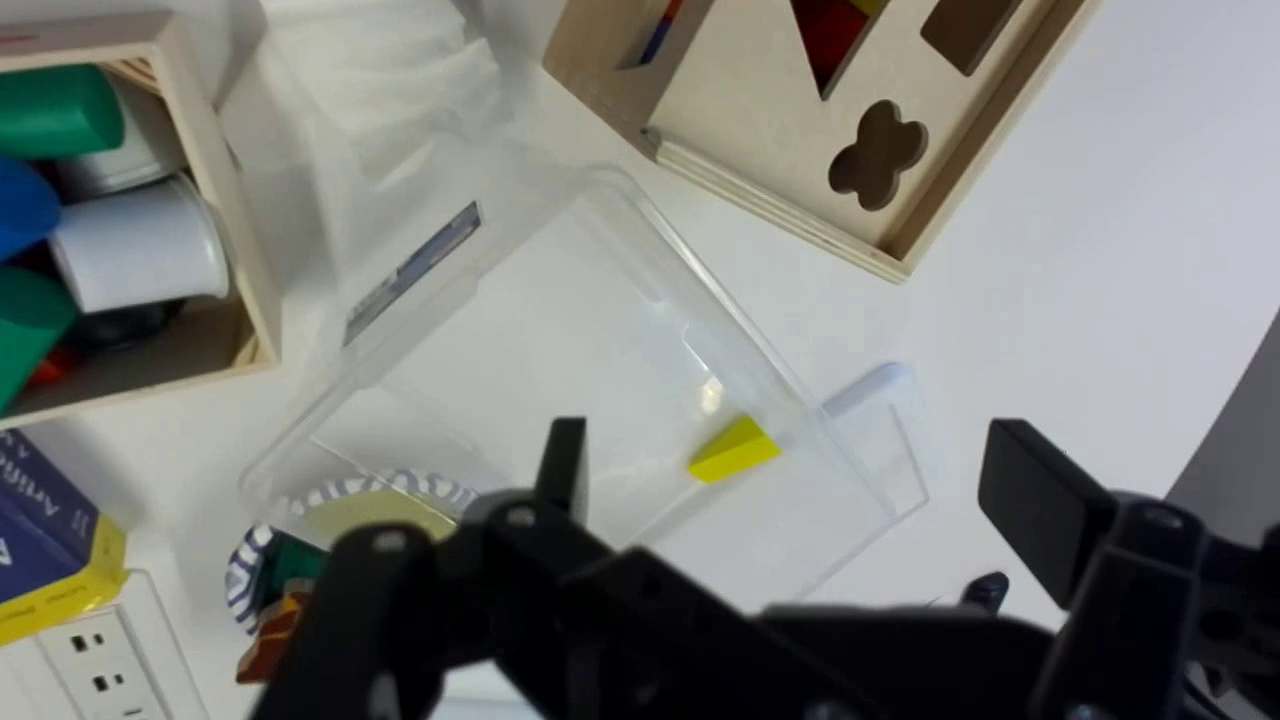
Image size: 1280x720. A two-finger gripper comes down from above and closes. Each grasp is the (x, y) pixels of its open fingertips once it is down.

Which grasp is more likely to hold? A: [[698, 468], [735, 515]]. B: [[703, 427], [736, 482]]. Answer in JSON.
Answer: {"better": "B", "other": "slips"}

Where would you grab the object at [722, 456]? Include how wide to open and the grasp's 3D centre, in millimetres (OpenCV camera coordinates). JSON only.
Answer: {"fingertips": [[726, 410], [735, 485]], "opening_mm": 77, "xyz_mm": [62, 62, 526]}

